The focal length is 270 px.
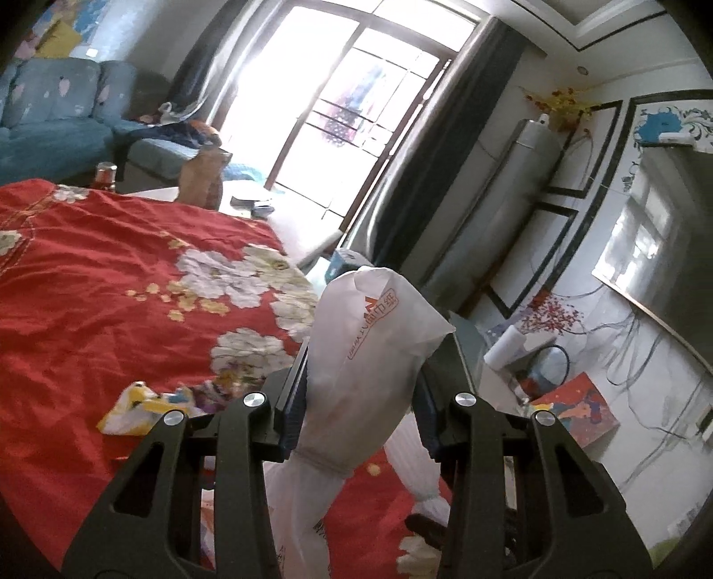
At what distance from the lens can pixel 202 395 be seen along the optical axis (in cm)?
21.8

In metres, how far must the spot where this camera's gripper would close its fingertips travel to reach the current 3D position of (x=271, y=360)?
0.23

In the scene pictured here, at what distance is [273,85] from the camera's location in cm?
193.2

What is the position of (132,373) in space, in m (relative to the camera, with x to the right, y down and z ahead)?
(-0.226, 0.091, 0.198)

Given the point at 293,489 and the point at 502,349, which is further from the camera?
the point at 502,349

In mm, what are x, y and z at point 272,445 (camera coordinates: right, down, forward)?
(-22, 43, 61)

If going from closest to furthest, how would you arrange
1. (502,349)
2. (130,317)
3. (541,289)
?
(130,317)
(502,349)
(541,289)

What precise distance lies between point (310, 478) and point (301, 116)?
8.120 ft

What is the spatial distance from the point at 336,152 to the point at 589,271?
2059mm

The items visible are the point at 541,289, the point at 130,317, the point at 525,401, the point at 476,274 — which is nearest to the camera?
the point at 130,317

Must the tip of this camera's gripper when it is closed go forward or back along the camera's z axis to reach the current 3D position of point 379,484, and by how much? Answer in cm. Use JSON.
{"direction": "forward", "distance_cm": 11.3}

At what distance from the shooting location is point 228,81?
1790mm

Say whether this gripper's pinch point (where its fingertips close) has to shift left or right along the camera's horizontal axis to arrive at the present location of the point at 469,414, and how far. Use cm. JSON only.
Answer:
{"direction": "right", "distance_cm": 3.2}

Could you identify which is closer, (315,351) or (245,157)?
(315,351)

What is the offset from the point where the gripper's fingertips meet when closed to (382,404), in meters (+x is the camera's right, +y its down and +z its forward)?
(0.010, 0.007, -0.042)

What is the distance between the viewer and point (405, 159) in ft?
5.70

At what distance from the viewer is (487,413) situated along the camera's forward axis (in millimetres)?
66

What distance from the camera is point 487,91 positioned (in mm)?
1511

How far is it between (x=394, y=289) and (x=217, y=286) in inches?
14.71

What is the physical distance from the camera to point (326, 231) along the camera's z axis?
1523 mm

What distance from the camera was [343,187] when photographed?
2262mm

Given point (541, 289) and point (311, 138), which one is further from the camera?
point (311, 138)

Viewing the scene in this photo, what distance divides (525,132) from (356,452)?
2.08 meters

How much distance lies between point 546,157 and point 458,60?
1006 millimetres

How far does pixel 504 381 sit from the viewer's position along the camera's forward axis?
97.4 centimetres

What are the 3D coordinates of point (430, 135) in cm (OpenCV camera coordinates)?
(52.0, -103.1, 166.5)

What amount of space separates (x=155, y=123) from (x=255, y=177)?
1129 mm
